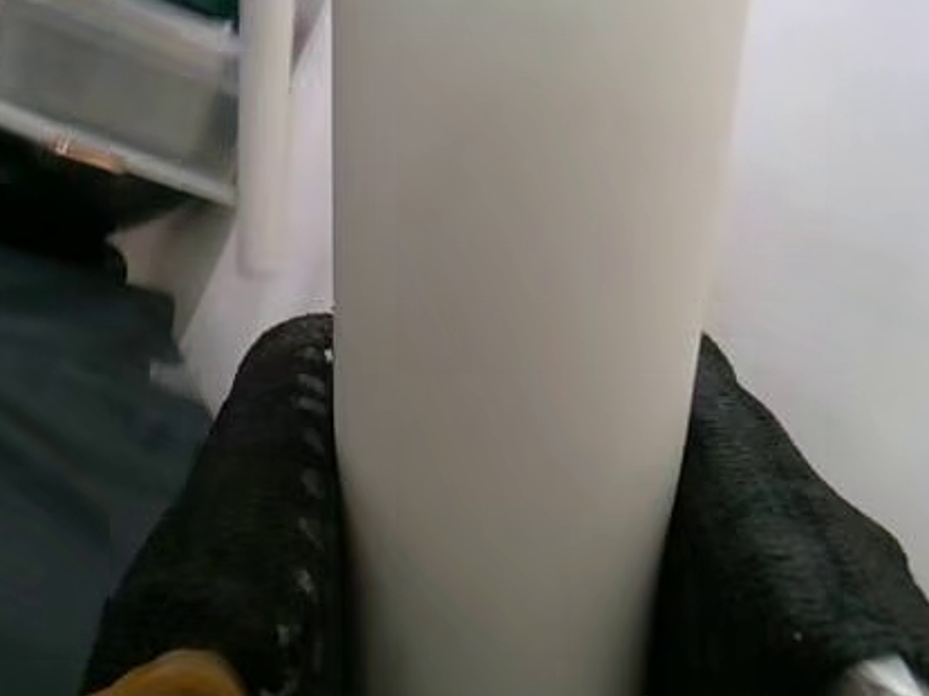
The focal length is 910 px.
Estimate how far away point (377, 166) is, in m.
0.061
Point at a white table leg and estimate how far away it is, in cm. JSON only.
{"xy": [545, 247], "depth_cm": 5.8}
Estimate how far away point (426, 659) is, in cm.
6.7
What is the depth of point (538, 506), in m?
0.062
